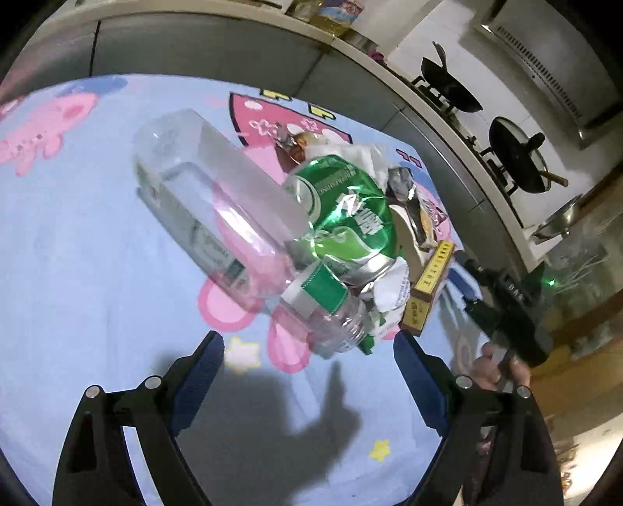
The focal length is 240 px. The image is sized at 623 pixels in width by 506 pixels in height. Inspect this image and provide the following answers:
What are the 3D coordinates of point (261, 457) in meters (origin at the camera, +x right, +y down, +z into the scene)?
(-0.033, 0.134, 0.127)

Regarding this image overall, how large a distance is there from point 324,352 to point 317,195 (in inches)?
4.93

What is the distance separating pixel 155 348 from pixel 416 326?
0.234m

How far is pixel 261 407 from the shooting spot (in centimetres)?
14.4

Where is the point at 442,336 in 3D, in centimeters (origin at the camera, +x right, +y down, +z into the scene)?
(18.3, 9.4, 27.8)

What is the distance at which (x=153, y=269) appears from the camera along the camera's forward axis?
142 millimetres

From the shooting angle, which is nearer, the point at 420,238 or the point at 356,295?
the point at 356,295

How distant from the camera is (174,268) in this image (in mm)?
150

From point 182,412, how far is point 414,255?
9.50 inches

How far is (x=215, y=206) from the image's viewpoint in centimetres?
12.4

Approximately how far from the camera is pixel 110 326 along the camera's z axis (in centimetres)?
11.2

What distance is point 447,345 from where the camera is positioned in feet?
0.913

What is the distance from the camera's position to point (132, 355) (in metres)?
0.114

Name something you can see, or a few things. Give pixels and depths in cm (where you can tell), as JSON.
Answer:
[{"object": "blue cartoon-pig tablecloth", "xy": [78, 273]}, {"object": "clear plastic box", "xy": [218, 202]}, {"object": "clear plastic bottle", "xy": [331, 323]}, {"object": "crumpled green foil bag", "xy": [351, 218], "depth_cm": 18.7}, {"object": "flat brown-and-yellow carton", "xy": [428, 288], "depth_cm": 20.4}]

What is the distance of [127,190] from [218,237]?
0.367ft

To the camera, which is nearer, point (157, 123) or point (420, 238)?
point (157, 123)

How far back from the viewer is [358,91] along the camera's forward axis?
2.116 feet

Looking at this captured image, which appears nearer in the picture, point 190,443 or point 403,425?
point 190,443
